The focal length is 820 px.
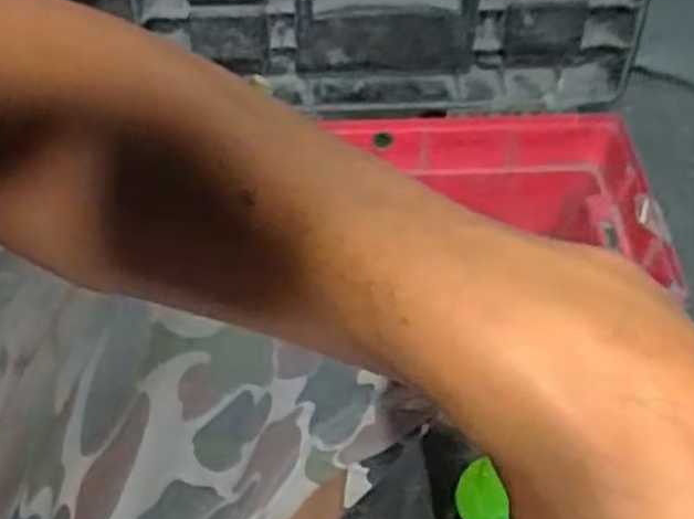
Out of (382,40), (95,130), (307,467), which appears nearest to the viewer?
(95,130)

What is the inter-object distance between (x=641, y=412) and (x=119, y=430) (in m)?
0.16

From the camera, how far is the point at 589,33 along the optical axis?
28.19 inches

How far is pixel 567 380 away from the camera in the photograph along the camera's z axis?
0.14 meters

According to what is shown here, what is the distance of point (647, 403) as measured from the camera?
0.476 ft

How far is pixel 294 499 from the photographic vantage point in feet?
1.06

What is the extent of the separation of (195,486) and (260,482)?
0.04 m

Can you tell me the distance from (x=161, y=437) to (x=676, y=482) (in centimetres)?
16.0

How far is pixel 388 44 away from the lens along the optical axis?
0.71 meters

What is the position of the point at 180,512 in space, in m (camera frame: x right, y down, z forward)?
(-0.055, 0.083, 0.268)

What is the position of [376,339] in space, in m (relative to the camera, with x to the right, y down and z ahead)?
(0.006, 0.016, 0.169)

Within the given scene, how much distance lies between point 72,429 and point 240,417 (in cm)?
5.5

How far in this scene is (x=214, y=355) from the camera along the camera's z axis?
259 millimetres

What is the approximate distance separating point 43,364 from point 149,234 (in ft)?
0.24

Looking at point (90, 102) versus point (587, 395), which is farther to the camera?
point (90, 102)

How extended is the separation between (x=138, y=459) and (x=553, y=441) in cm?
14.8

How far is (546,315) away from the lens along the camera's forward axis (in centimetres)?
15.2

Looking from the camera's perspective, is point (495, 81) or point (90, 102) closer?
point (90, 102)

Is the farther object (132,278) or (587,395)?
(132,278)

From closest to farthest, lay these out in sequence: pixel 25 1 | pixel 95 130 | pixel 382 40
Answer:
1. pixel 95 130
2. pixel 25 1
3. pixel 382 40

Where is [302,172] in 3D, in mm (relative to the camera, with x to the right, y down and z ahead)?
(-11, -20, 191)

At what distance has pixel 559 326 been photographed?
0.15m

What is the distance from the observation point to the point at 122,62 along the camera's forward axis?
0.22 m
